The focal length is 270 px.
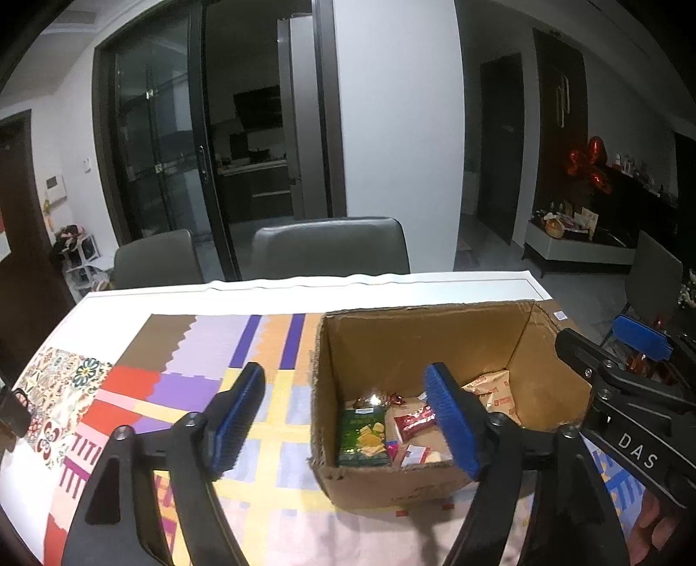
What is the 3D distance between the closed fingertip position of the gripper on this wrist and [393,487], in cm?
10.3

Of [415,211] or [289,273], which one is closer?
[289,273]

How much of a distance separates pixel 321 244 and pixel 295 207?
1034mm

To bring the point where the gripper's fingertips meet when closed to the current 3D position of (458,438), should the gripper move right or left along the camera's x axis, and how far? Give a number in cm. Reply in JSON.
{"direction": "right", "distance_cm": 4.0}

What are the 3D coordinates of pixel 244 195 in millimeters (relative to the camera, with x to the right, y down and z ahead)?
(-1276, -1276, 3057)

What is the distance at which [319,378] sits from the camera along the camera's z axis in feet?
0.65

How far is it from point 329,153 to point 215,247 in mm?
875

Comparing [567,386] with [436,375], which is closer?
[436,375]

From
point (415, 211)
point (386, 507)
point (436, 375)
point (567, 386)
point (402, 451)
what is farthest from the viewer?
point (415, 211)

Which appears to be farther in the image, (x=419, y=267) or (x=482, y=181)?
(x=482, y=181)

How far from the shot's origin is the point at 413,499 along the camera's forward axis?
0.19 meters

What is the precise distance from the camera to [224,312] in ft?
1.71

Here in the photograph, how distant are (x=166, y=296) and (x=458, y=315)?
0.68m

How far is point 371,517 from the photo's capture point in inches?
8.06

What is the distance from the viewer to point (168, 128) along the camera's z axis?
1076mm

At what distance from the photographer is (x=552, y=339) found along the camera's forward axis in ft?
0.68

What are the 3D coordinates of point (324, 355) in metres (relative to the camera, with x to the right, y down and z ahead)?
(-0.018, 0.052, 0.230)

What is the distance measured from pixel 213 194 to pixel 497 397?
154.7 cm

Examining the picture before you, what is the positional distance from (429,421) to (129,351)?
57.3cm

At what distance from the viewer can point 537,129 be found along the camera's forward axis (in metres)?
1.54

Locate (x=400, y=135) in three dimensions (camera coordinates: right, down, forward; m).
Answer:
(0.257, -0.742, 1.063)

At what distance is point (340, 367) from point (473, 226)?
3.19 metres

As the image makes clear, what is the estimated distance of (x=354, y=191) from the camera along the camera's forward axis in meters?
1.23

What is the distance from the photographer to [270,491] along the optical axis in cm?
23.1

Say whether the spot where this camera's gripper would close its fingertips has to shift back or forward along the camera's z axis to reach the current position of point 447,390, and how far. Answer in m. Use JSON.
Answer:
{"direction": "back", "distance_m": 0.035}

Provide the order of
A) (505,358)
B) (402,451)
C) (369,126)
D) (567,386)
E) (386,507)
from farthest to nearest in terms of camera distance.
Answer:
(369,126), (505,358), (402,451), (386,507), (567,386)

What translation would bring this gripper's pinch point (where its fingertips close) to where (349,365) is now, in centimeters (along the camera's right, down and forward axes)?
(0.5, 4.1, 15.3)
